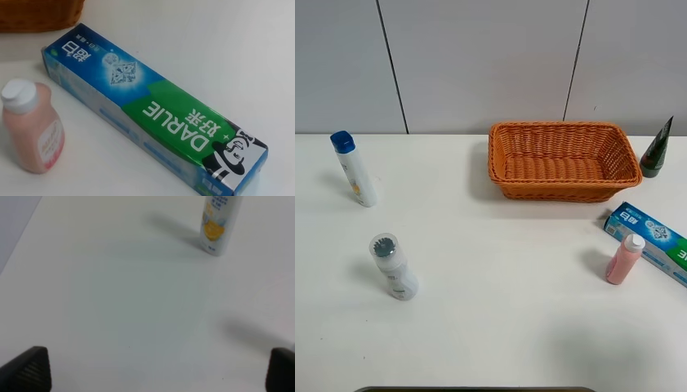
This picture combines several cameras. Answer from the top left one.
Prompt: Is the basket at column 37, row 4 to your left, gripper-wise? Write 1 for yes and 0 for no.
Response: 1

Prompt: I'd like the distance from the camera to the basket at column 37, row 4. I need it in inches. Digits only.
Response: 17.5

